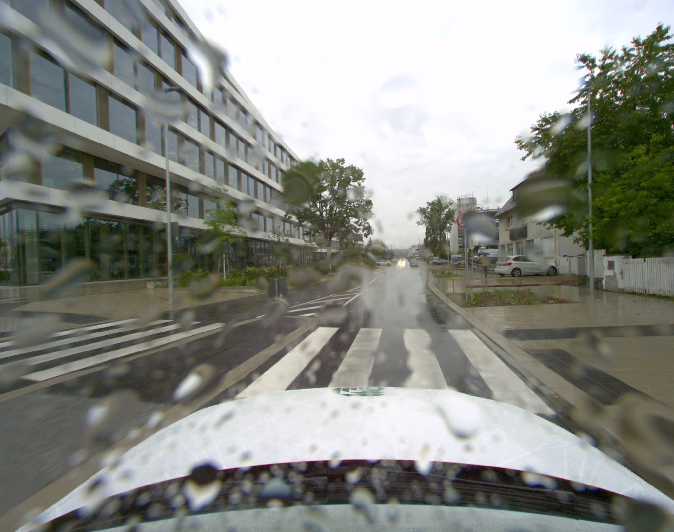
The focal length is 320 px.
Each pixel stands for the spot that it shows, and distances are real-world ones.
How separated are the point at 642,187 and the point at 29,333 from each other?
20060 millimetres

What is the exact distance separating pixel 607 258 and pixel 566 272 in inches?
475

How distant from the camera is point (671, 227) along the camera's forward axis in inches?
338

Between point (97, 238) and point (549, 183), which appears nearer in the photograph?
point (549, 183)

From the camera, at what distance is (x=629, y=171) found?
1056 cm

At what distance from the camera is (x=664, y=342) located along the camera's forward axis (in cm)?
497

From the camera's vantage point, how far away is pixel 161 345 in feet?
19.6

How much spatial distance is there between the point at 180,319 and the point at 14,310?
5748 millimetres

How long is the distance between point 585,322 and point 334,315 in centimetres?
592

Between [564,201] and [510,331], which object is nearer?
[510,331]

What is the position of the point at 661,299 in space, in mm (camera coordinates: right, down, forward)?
(10169, 1032, 9417)

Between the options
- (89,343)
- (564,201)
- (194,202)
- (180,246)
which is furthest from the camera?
(194,202)

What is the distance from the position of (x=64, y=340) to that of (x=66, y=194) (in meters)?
21.0

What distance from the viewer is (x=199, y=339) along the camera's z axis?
6202mm

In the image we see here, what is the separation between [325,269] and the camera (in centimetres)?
3244

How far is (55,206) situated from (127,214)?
502 cm

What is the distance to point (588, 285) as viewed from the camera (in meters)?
13.7

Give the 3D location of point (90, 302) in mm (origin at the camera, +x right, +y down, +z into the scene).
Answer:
(-8603, 1266, 11623)

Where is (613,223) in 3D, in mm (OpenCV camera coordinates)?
(9860, -1499, 10813)

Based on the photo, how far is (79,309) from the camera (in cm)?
1045

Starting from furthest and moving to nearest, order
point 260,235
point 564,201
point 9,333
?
point 260,235 > point 564,201 > point 9,333

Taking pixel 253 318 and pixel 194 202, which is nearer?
pixel 253 318

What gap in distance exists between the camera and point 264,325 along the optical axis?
7.46m
